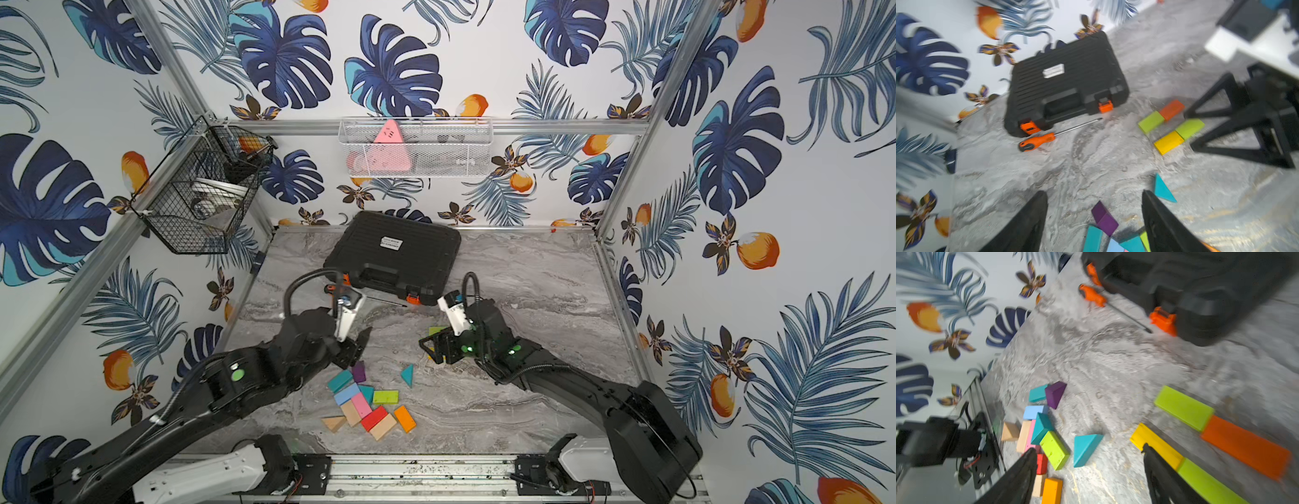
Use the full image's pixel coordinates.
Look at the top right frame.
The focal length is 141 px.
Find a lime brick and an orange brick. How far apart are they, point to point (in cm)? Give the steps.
Lime brick: pixel (1151, 121), depth ≈ 36.8 cm
Orange brick: pixel (1171, 110), depth ≈ 37.0 cm
Offset in the image plane ≈ 6.1 cm
Depth offset = 37.0 - 36.8 = 0.2 cm
Total distance = sqrt(offset in the image plane^2 + depth offset^2) = sqrt(6.1^2 + 0.2^2) = 6.1 cm
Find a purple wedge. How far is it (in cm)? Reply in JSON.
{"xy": [1104, 218], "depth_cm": 28.5}
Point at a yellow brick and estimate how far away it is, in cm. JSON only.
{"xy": [1168, 142], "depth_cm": 33.4}
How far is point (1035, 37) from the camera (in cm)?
53.3
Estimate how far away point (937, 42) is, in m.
0.418
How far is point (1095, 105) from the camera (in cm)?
38.7
